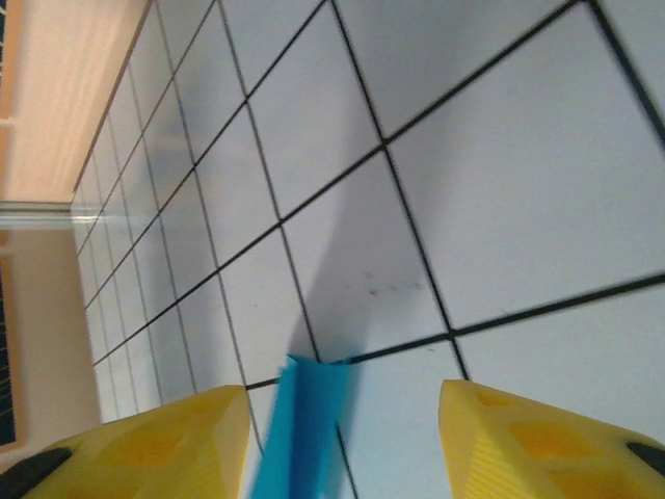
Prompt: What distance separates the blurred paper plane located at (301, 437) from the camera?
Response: 26.0 cm

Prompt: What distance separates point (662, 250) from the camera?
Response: 13.1 cm

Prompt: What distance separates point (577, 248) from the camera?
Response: 14.9 cm

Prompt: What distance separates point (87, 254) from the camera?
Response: 69.0 cm

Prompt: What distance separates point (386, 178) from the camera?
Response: 21.2 cm

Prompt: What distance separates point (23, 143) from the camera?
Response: 61.1 cm

